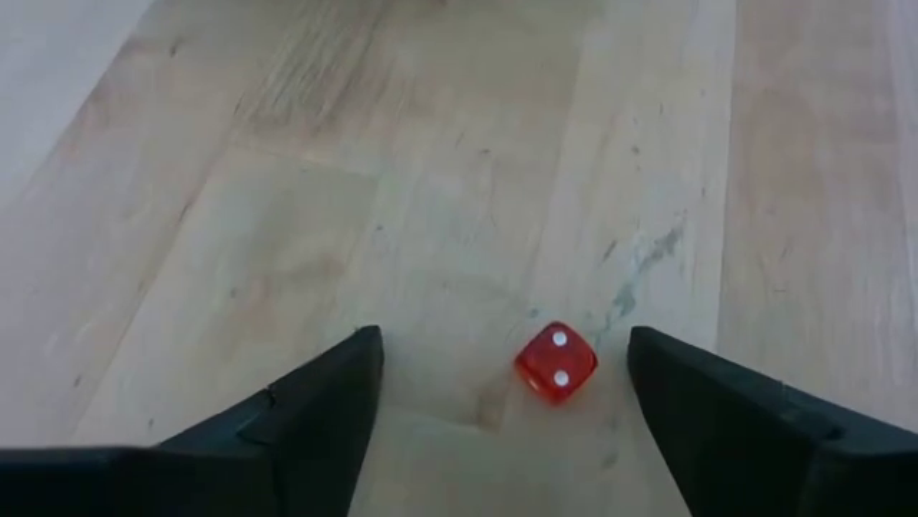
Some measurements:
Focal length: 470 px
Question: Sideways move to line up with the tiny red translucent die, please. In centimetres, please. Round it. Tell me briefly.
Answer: It comes to 1 centimeter to the right.

